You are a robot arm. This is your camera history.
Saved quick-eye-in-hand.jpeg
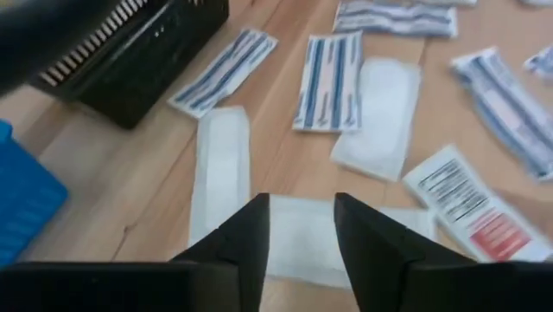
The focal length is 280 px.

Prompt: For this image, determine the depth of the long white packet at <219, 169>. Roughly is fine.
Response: Approx. 7 inches

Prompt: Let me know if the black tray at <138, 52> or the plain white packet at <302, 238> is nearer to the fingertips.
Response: The plain white packet

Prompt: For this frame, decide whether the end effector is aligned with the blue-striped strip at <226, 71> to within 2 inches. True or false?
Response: False

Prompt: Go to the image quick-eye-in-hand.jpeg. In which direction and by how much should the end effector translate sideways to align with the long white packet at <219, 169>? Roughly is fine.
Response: Left by 2 inches

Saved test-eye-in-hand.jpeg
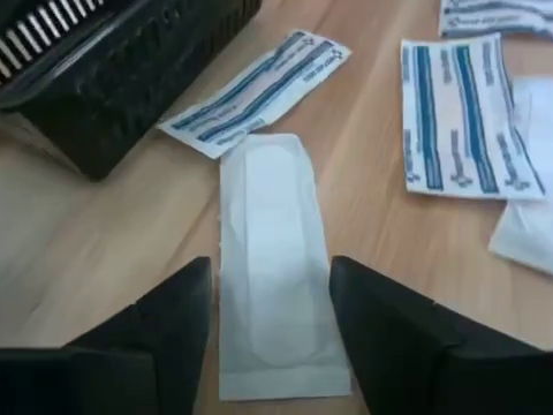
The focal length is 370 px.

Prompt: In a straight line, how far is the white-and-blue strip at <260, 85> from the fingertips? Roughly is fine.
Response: Approx. 4 inches

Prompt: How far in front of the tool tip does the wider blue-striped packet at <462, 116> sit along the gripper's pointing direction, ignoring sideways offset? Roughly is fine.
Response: Approx. 2 inches

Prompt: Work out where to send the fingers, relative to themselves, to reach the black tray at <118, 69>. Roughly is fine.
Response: Left by 2 inches, up by 2 inches, forward by 2 inches

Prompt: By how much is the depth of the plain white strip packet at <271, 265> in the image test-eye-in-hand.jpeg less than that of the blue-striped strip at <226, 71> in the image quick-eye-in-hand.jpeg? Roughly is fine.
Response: 4 inches

